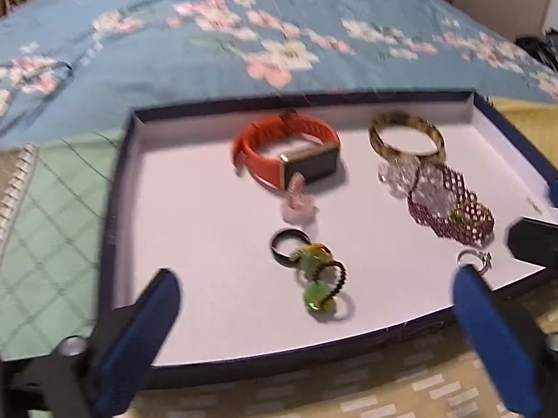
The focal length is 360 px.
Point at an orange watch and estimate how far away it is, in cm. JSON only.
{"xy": [316, 160], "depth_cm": 22.5}
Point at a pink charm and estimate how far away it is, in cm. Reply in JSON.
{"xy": [300, 209], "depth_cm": 20.7}
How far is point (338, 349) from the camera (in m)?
0.130
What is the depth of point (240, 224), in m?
0.204
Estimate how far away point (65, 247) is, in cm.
17.2
